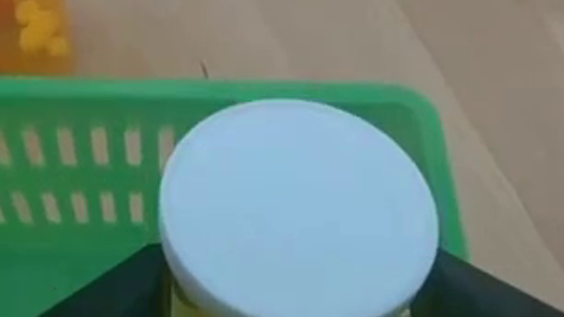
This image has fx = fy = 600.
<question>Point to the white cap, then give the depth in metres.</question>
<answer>x=295, y=221, 0.088 m</answer>
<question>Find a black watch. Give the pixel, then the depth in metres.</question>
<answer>No black watch in view, so I can't say.</answer>
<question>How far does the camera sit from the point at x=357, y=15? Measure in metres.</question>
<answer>0.208 m</answer>
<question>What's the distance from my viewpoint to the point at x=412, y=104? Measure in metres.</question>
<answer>0.128 m</answer>
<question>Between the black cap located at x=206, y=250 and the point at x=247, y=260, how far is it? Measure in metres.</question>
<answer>I don't see a black cap.</answer>
